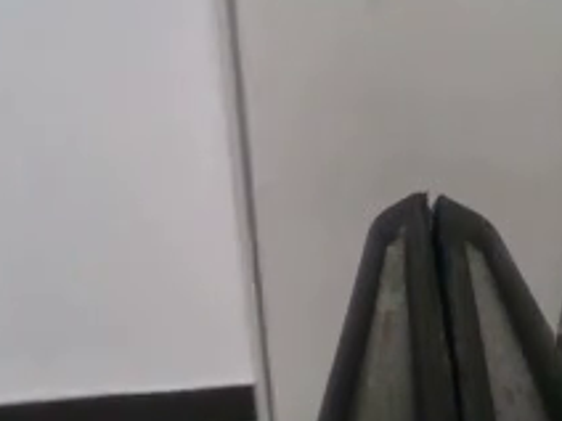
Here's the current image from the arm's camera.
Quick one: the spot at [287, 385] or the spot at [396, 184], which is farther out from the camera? The spot at [287, 385]
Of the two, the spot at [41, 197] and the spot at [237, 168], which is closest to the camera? The spot at [237, 168]
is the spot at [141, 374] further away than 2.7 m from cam No
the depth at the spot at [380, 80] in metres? About 0.538 m
